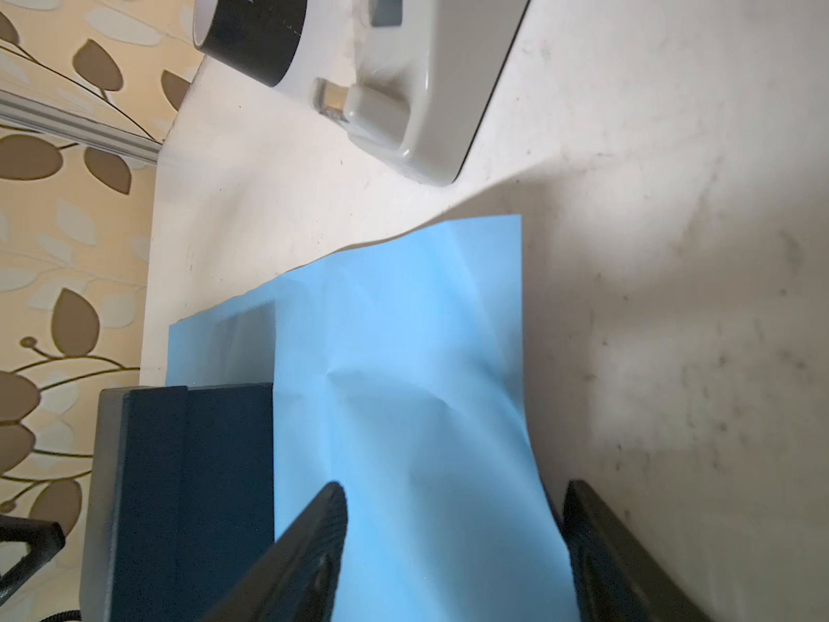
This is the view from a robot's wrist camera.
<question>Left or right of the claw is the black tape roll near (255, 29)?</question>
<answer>Left</answer>
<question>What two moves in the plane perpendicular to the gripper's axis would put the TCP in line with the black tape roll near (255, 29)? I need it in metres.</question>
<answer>Left by 0.133 metres; up by 0.137 metres</answer>
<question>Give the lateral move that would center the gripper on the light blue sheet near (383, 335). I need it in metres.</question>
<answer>Left by 0.028 metres</answer>
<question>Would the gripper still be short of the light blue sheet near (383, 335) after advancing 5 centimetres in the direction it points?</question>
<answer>Yep</answer>
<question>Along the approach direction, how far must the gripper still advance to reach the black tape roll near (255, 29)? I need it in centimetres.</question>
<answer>Around 23.0 centimetres</answer>
